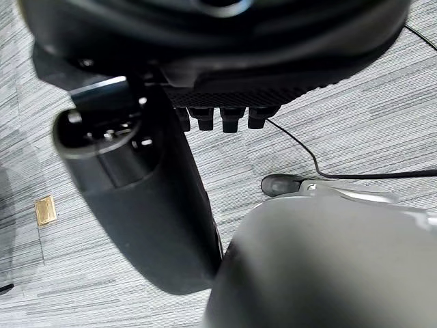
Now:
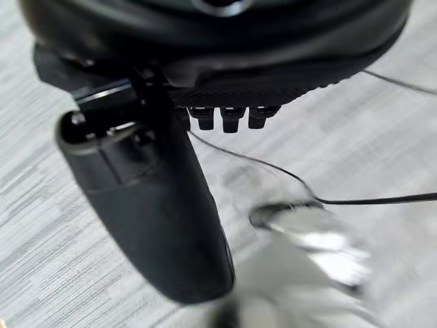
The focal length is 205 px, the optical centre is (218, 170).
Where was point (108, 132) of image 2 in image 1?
on the gripper
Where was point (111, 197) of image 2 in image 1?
on the gripper
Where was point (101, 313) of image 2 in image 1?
hidden
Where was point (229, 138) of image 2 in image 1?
hidden
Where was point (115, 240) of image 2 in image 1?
on the gripper
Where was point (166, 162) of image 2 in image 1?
on the gripper
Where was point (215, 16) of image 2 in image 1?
on the gripper
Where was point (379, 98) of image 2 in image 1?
out of view
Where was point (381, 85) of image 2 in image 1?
out of view
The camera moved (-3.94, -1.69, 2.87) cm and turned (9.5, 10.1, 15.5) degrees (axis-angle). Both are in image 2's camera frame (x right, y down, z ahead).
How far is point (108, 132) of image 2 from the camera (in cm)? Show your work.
Match in image 1: it moves with the camera, so can't triangulate
Estimated depth ≈ 5.8 cm
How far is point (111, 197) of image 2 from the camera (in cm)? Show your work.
Match in image 1: it moves with the camera, so can't triangulate
Estimated depth ≈ 6.2 cm
